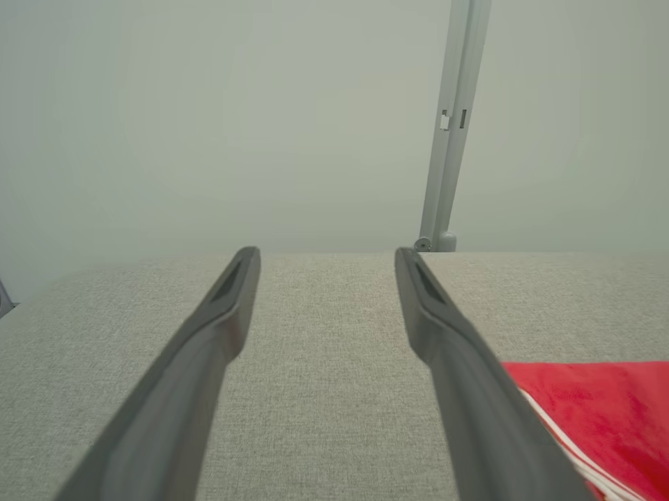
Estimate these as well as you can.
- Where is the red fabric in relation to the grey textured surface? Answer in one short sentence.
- The red fabric is on the grey textured surface.
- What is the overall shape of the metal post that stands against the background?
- Long, narrow and straight
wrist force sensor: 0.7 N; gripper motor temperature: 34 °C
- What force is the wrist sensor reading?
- 0.7 N
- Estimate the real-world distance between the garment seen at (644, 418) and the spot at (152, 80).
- 73.5 centimeters
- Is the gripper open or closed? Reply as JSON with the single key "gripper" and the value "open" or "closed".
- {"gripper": "open"}
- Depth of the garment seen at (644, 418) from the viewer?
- 18.9 centimeters
